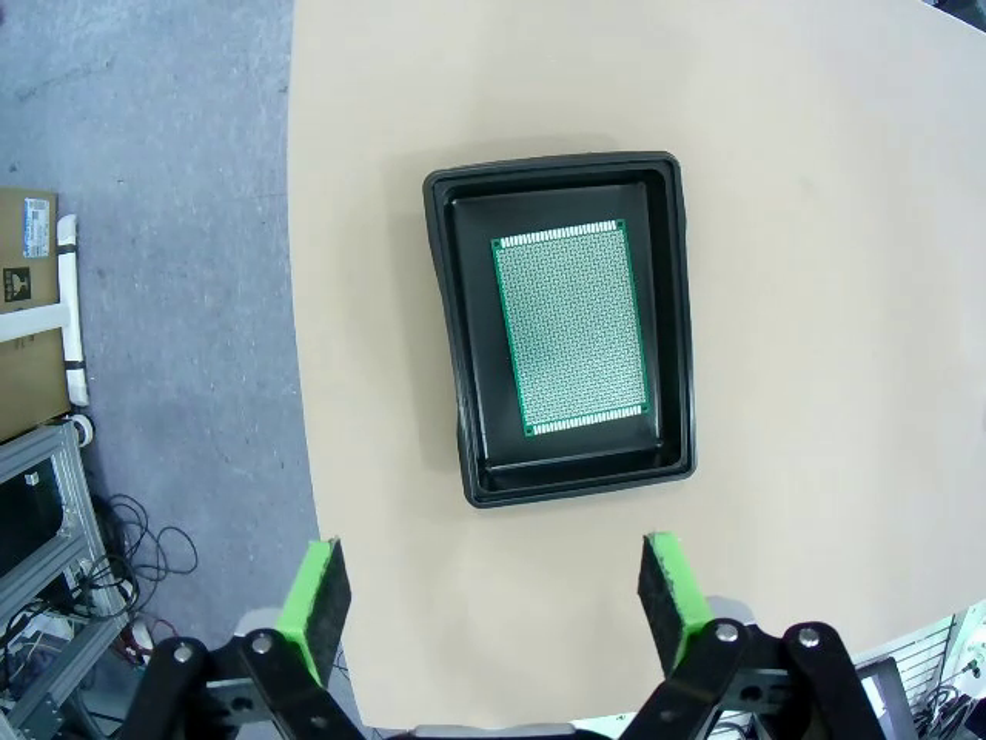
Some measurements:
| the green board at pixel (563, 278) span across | 0.08 m |
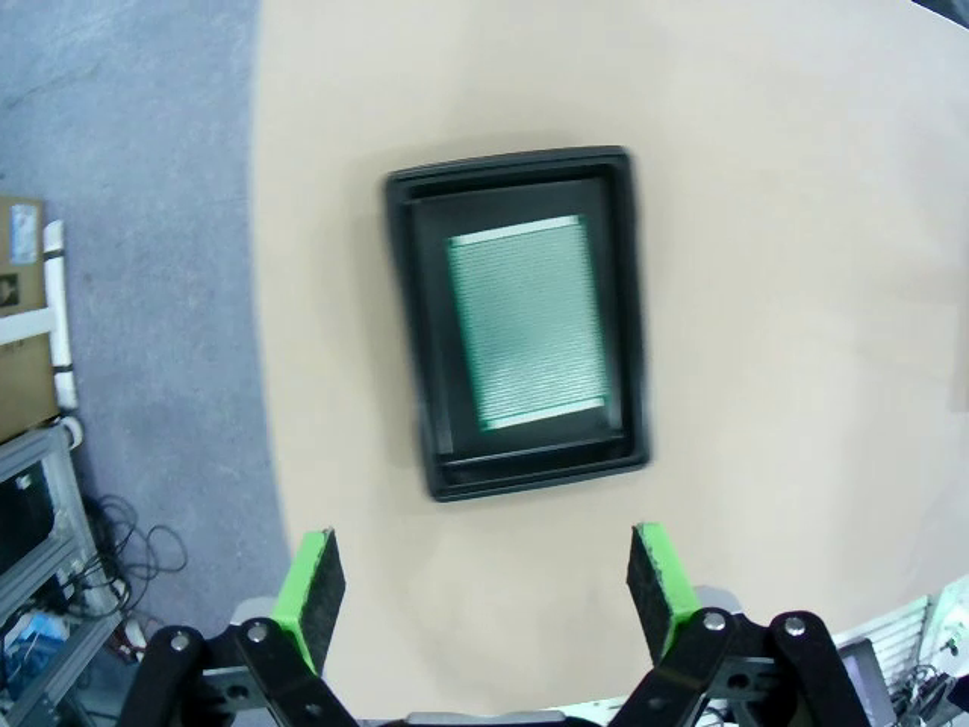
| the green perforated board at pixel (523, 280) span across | 0.08 m |
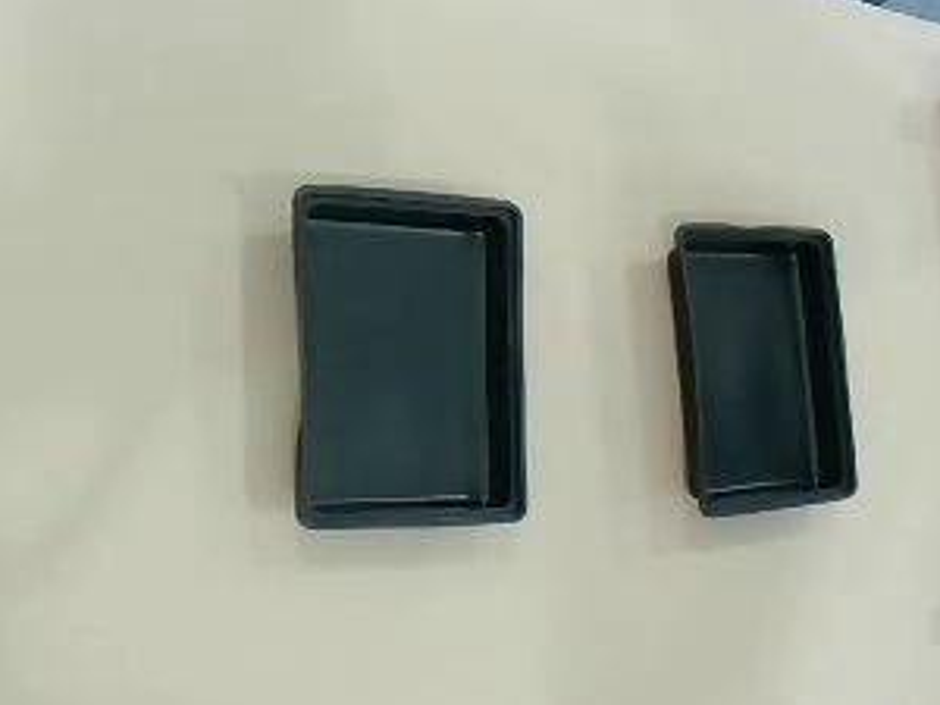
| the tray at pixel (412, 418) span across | 0.13 m |
